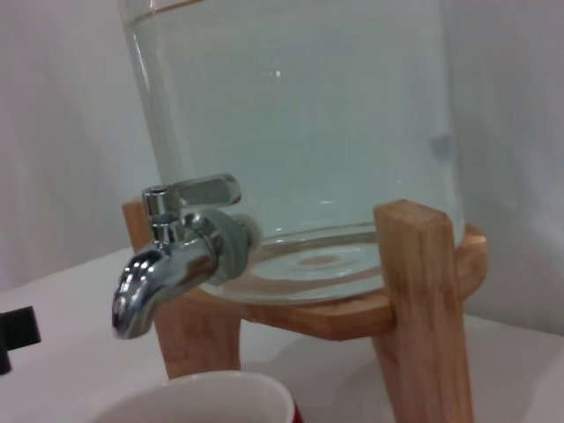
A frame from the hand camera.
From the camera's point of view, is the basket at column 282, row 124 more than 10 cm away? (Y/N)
I can't spot any basket.
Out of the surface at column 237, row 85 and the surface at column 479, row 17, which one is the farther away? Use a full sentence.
Between the surface at column 237, row 85 and the surface at column 479, row 17, the one lying at greater depth is the surface at column 479, row 17.
